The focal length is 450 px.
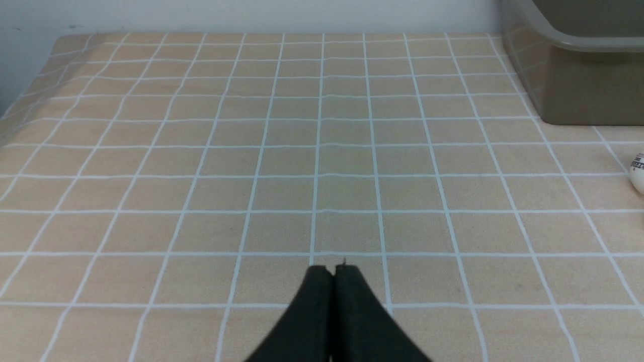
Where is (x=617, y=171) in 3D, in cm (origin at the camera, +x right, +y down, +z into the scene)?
(22.5, -1.2, 35.1)

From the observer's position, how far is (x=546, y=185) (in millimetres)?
341

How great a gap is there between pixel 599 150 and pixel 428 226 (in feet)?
0.56

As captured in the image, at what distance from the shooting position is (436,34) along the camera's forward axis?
0.54 meters

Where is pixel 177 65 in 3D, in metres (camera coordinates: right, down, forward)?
(-0.159, -0.131, 0.493)

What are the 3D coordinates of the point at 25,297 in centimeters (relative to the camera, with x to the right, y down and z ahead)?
(-18.0, 6.7, 27.5)

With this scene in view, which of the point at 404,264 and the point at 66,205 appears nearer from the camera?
the point at 404,264

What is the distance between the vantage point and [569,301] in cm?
26.7

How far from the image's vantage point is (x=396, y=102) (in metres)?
0.43

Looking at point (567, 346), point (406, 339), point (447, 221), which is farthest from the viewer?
point (447, 221)

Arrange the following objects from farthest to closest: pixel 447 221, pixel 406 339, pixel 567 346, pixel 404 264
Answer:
1. pixel 447 221
2. pixel 404 264
3. pixel 567 346
4. pixel 406 339

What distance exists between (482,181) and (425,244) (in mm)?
82

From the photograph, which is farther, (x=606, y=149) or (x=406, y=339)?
(x=606, y=149)

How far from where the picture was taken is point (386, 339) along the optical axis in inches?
3.17

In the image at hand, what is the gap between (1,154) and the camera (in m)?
0.38

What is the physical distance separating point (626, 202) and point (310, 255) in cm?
22.9

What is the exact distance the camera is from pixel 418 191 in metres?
0.34

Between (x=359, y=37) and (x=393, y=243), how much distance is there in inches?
12.52

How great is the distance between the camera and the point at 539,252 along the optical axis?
29.4 cm

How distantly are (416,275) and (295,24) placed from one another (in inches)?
14.95

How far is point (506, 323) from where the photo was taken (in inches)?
10.12

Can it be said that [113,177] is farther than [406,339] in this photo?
Yes

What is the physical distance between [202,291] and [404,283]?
4.87 inches
